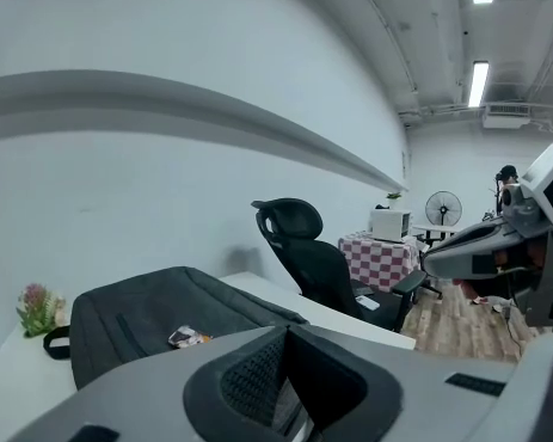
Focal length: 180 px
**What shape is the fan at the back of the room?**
Round

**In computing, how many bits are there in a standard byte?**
Eight

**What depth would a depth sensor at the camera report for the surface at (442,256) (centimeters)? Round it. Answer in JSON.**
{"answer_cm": 14}

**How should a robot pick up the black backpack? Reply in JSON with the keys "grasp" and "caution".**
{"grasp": "grip the loop handle at the top and lift slowly", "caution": "take off the small item lying on it first, and avoid knocking the flowers beside it"}

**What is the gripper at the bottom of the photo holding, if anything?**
Nothing that can be seen

